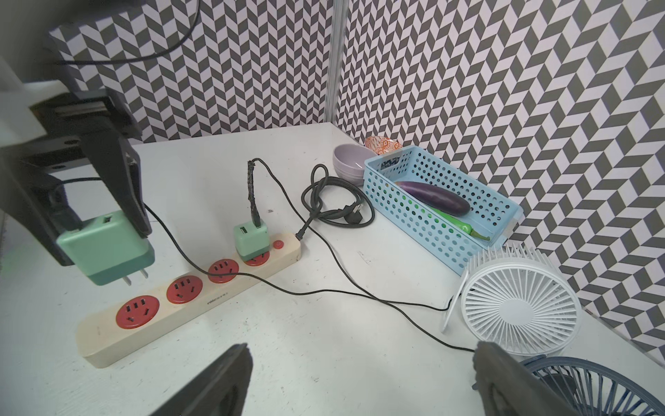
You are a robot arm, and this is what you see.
**Measuring horizontal pixel position from the image's left edge, is the small adapter at (251, 240) farther from that edge than the white fan?**
no

**Someone faces the lens and wants the orange button at (277, 244). Starting from the white fan, which way should they reach, their right or left?**
right

**Were the strip dragged directly away from the gripper, would it drift left or right in this view?**
left

**Viewing the camera frame correctly, on which side of the gripper is the strip, right or left?**
left

**To spot the green adapter at (104, 248) near the end of an edge-to-edge sweep of the photo, should the sweep begin at the right or left edge?**
right

**If the robot clears objects from left to right in the image, which does it pick first, the orange button at (277, 244) or the green adapter at (104, 248)?**
the green adapter

